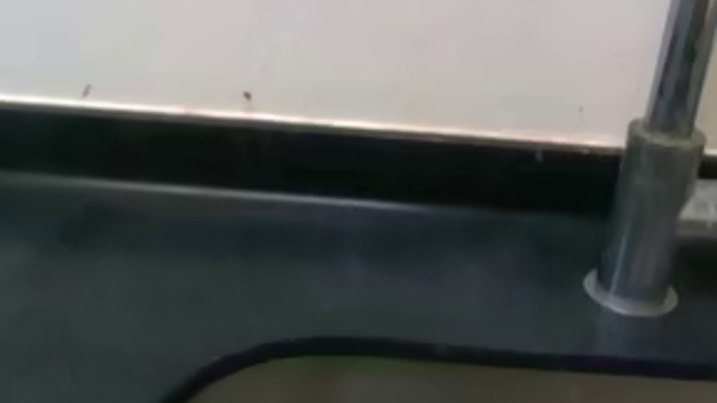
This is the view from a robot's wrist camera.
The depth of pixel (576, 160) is 50.2 centimeters.
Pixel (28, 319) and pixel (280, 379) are 12.3 centimeters apart.
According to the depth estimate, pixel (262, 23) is 51.3 centimeters from the camera.
